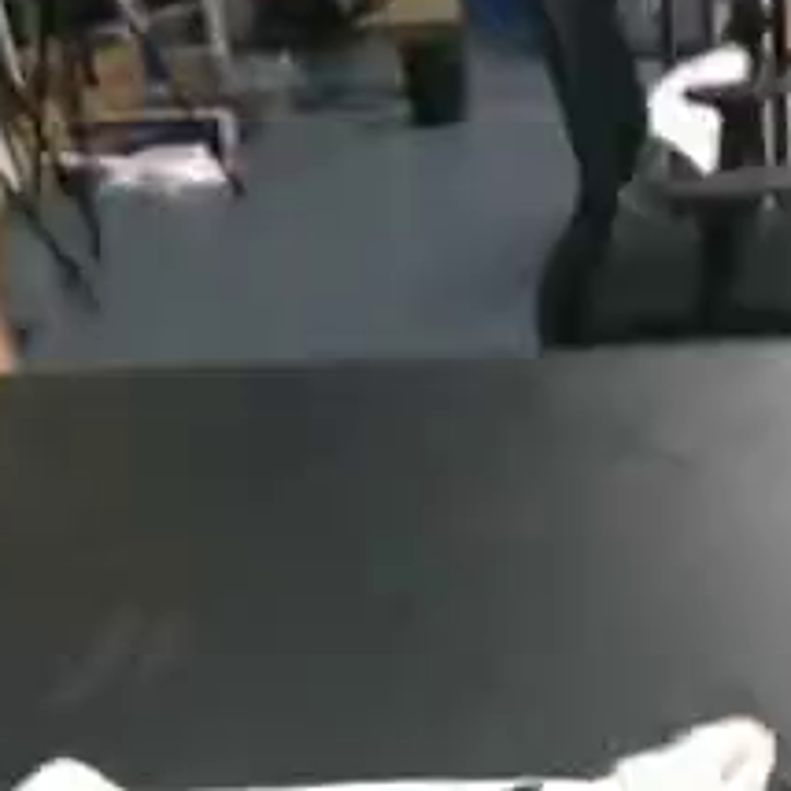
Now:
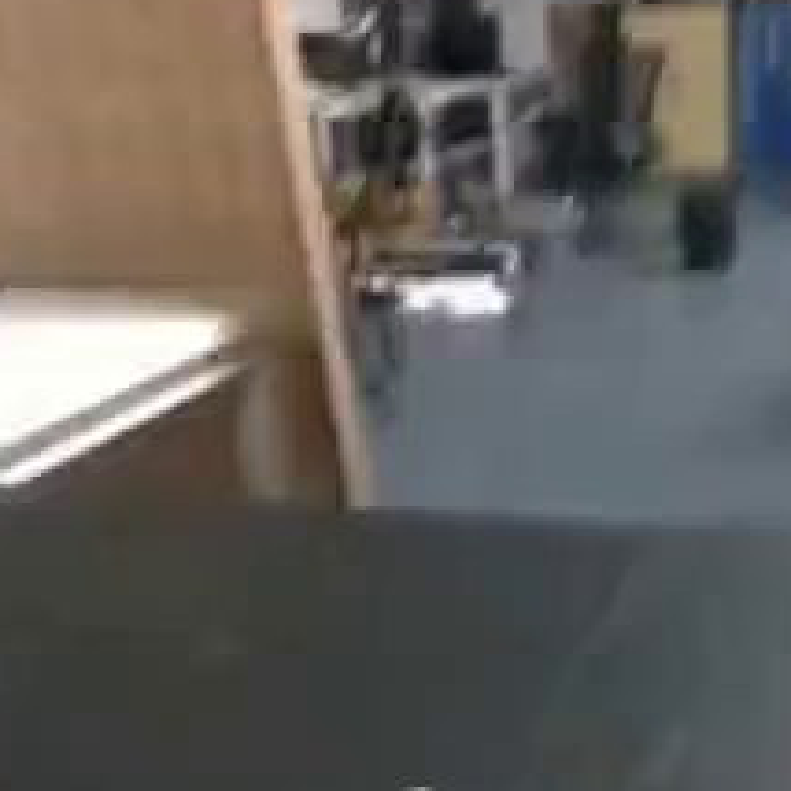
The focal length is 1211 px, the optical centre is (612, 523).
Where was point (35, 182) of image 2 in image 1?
out of view
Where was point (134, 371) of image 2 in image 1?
out of view
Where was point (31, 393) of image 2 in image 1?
out of view
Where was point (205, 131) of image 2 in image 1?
out of view
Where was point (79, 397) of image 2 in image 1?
out of view
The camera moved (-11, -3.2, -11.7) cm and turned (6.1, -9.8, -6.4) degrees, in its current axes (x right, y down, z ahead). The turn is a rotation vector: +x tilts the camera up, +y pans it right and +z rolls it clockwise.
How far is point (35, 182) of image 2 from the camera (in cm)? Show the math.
Match in image 1: out of view, so can't triangulate
Estimated depth: about 149.5 cm
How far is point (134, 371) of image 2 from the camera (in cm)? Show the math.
Match in image 1: out of view, so can't triangulate
Estimated depth: about 112.9 cm
